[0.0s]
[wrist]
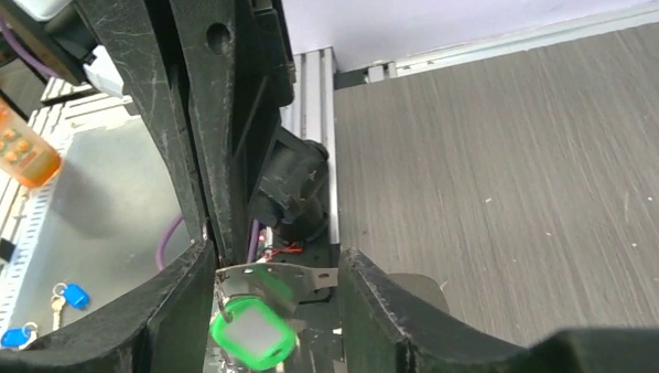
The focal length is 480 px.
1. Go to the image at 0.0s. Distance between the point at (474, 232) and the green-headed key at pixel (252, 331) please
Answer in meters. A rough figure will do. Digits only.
0.40
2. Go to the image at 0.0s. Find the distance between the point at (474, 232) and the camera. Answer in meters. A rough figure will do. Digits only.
0.53
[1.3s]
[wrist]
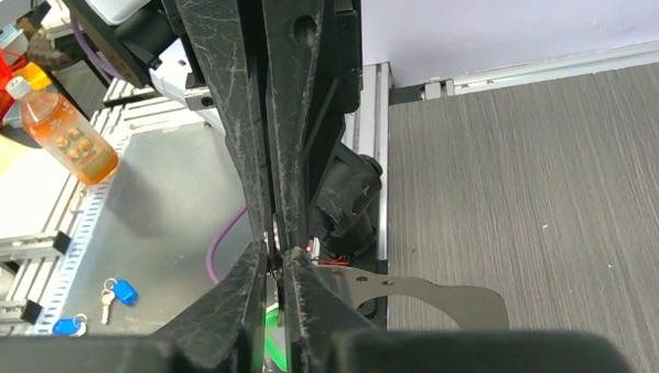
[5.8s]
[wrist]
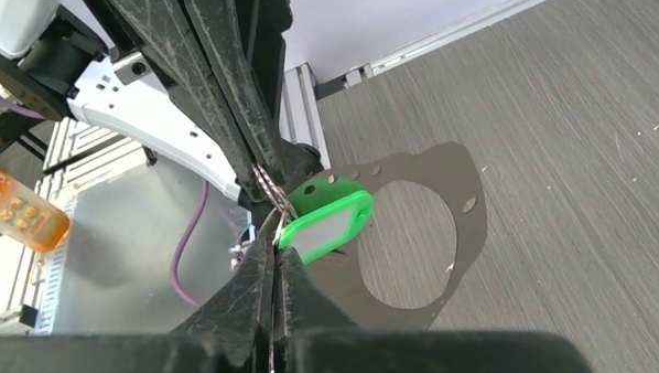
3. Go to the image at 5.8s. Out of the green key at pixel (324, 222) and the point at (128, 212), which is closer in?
green key at pixel (324, 222)
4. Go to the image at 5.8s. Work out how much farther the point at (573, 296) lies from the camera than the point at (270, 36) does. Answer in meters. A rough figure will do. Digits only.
0.26
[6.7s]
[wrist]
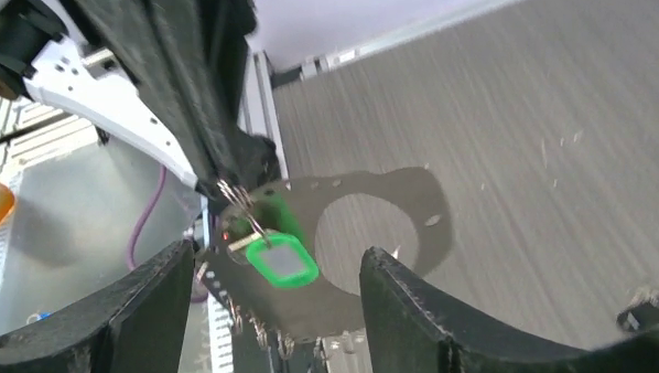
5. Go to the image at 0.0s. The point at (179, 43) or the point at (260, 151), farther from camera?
point at (260, 151)
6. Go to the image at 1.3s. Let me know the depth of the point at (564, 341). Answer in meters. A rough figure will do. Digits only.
0.04
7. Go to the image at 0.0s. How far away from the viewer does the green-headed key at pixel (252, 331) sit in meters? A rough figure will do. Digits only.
0.17
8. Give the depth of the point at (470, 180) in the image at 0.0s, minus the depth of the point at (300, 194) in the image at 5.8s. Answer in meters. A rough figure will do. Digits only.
0.41
